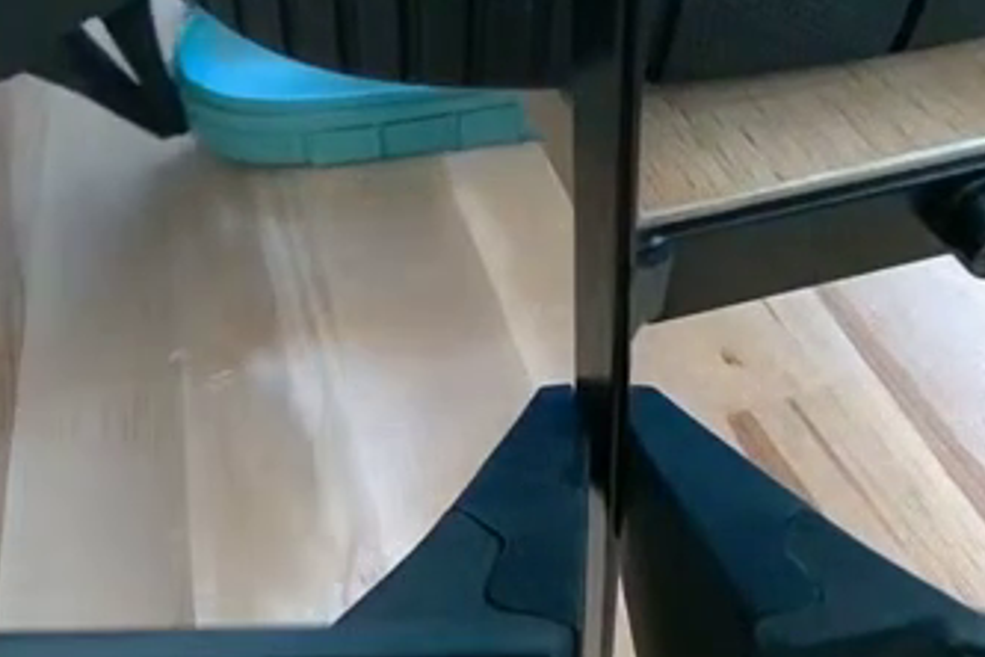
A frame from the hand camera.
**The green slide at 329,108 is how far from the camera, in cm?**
31.6 cm.

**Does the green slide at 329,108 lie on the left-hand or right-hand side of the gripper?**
Left.

